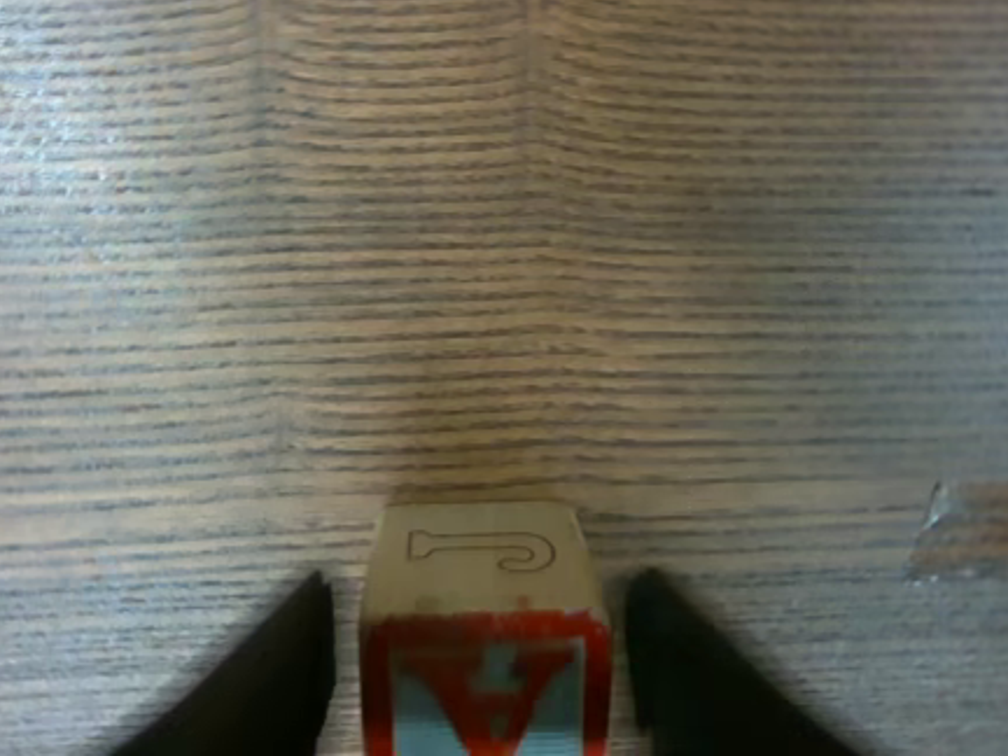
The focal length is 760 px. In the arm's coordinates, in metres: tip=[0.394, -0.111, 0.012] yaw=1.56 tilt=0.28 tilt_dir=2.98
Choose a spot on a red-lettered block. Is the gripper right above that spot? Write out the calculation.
Red-lettered block: at (481, 612)
Going straight down, the gripper lands at: (485, 605)
Gap right in the image ≈ -0.001 m
Gap up in the image ≈ 0.004 m
Image right, in the arm's axes = (cos(yaw), sin(yaw)) = (cos(1.56), sin(1.56)) = (0.011, 1.000)
Image up, in the arm's axes = (-sin(yaw), cos(yaw)) = (-1.000, 0.011)
Move = gap right × image right + gap up × image up = -0.001 × (0.011, 1.000) + 0.004 × (-1.000, 0.011) = (-0.004, -0.001) m
Target = tip + move = (0.394, -0.111) + (-0.004, -0.001) = (0.390, -0.112) m
Length of the move = √((-0.004)² + (-0.001)²) = 0.004 m
Lined up (within 0.02 m)? 0.004 < 0.02, so yes
